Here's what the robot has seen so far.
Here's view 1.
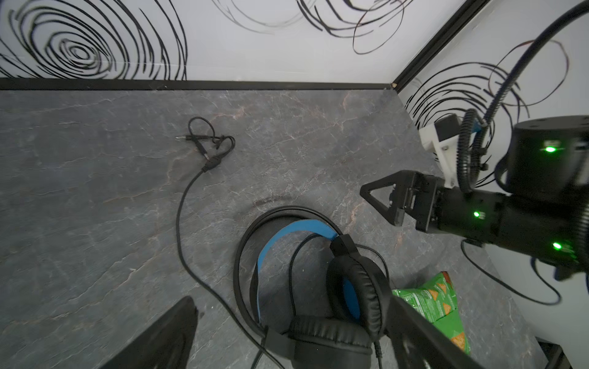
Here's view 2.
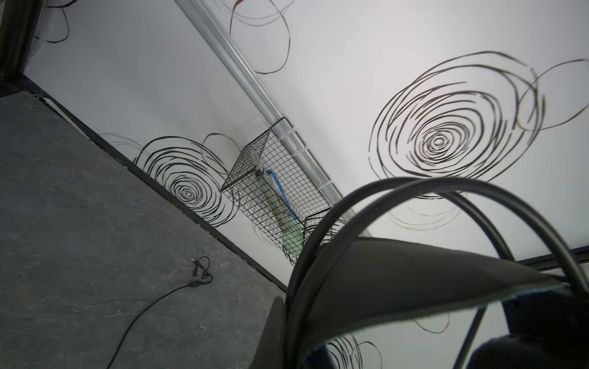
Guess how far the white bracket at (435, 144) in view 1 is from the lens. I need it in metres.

0.274 m

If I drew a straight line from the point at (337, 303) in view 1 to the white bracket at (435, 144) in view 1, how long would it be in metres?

0.251 m

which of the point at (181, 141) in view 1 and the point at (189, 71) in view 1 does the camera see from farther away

the point at (189, 71) in view 1

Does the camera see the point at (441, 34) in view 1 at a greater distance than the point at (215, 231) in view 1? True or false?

true

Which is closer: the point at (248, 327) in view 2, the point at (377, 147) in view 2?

the point at (377, 147) in view 2

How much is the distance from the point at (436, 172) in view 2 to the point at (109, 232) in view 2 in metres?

0.779 m

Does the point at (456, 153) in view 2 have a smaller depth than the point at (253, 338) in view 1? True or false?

false

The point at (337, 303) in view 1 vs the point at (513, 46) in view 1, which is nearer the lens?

the point at (337, 303) in view 1

